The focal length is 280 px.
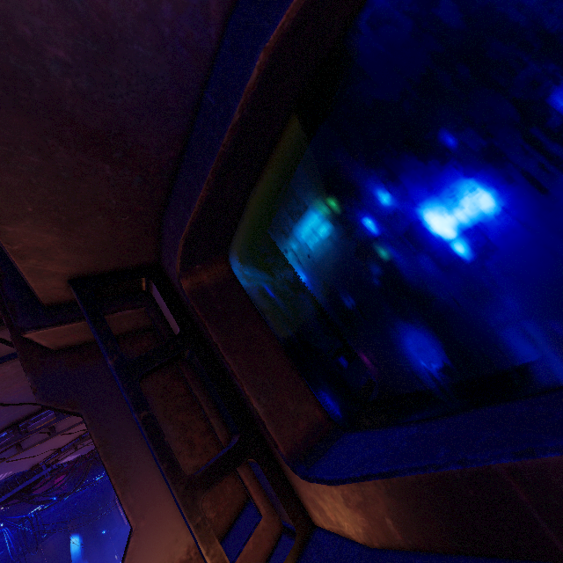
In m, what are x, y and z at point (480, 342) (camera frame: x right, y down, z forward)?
(0.51, 0.16, 0.72)

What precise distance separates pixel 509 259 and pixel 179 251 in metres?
1.11

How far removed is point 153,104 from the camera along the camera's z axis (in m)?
0.82

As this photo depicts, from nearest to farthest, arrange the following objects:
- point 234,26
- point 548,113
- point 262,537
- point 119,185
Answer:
point 548,113, point 234,26, point 119,185, point 262,537

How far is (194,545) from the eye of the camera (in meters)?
1.49

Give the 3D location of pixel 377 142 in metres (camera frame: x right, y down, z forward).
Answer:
(0.26, -0.38, 0.77)

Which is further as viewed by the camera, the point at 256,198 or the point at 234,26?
the point at 256,198

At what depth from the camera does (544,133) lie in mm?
585

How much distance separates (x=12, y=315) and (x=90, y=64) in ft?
4.32

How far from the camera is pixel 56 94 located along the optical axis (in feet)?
2.37

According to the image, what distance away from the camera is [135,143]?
2.95 feet

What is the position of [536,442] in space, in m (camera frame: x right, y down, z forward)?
(0.49, 0.31, 0.54)

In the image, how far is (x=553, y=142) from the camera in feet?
1.90

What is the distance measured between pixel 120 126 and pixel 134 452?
1.65 meters

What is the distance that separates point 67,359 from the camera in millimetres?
1696

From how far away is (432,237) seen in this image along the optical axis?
0.73 m

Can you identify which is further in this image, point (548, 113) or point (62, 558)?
point (62, 558)

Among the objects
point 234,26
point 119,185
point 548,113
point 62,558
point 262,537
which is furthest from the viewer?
point 62,558

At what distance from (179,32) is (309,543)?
68.9 inches

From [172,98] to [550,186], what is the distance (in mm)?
978

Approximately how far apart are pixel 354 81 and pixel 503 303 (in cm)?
70

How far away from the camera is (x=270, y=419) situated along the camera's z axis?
1.22m
